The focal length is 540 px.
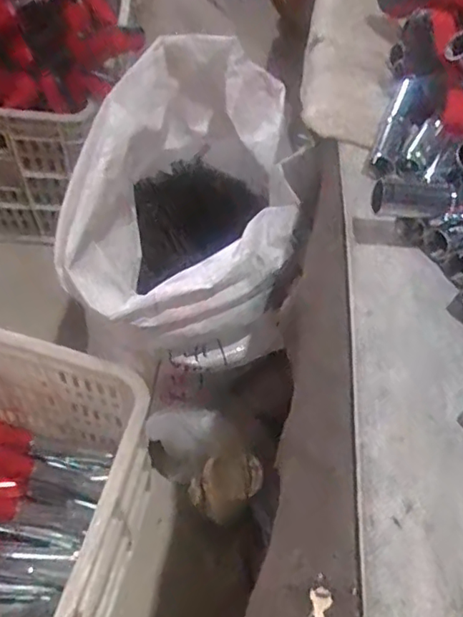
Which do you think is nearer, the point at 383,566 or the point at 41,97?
the point at 383,566

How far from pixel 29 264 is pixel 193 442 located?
0.697 m

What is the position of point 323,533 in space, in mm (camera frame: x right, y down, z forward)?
(57, 139, 323)

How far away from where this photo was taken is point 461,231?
1.458 feet

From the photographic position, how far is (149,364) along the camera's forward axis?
0.731 m

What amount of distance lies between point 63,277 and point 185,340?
0.153m

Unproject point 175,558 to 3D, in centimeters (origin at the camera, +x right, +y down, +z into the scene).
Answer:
(-9.4, 41.9, 88.9)

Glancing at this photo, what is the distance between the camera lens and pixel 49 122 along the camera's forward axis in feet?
3.053

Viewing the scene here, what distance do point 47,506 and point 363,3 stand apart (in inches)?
30.61

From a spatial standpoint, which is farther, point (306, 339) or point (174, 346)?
point (174, 346)

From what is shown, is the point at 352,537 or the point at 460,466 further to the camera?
the point at 460,466

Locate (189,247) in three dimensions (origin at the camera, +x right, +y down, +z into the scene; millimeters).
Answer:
(-68, -101, 921)

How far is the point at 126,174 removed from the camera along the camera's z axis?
0.726 m

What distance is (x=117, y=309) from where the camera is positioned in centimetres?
59.6

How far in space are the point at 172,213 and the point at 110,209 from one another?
9.50 inches

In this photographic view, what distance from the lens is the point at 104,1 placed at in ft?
4.441

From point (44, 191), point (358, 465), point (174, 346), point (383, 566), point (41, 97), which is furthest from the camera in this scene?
point (44, 191)

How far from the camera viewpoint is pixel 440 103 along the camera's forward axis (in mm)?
520

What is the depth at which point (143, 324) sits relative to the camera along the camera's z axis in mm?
609

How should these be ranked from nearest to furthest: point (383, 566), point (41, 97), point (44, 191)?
point (383, 566), point (41, 97), point (44, 191)

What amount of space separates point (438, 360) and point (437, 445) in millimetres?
67

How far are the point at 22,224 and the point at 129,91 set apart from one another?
21.69 inches

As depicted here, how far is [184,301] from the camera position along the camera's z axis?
1.984 feet
